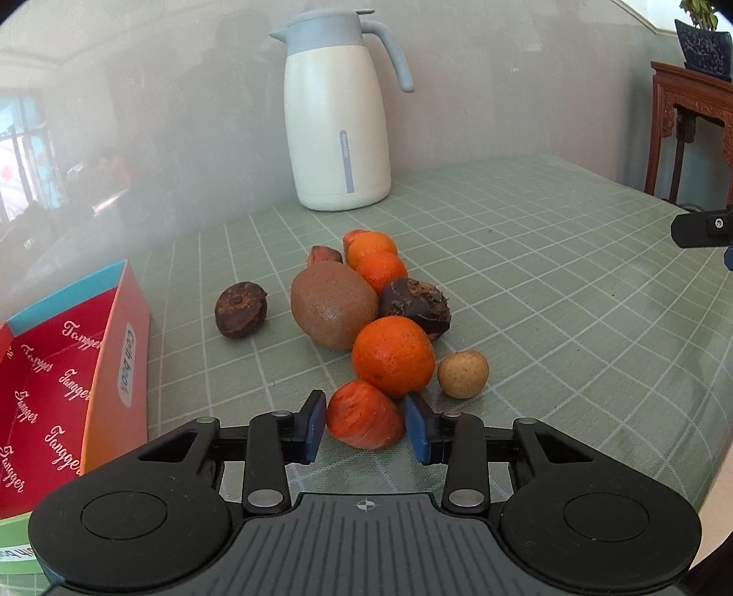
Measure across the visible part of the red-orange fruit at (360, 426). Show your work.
Real span ≈ 2.8 cm
Opposite edges: (351, 446), (379, 390)
Span in the image = √((379 − 351)² + (446 − 390)²) = 63 px
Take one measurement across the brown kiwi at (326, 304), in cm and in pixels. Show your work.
Real span ≈ 4.9 cm
Opposite edges: (304, 332), (354, 270)
Span in the image = √((354 − 304)² + (332 − 270)²) = 80 px
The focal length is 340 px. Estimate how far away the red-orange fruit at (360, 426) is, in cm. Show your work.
Depth = focal length × real span / span in the image = 340 × 2.8 / 63 = 15.1 cm
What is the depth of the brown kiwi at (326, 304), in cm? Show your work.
Depth = focal length × real span / span in the image = 340 × 4.9 / 80 = 20.8 cm
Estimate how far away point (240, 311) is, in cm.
22.5
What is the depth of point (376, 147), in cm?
38.9
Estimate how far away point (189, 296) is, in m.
0.29
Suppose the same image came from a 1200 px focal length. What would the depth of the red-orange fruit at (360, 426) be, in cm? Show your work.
Depth = focal length × real span / span in the image = 1200 × 2.8 / 63 = 53.3 cm
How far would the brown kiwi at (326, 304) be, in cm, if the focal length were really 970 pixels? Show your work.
Depth = focal length × real span / span in the image = 970 × 4.9 / 80 = 59.4 cm
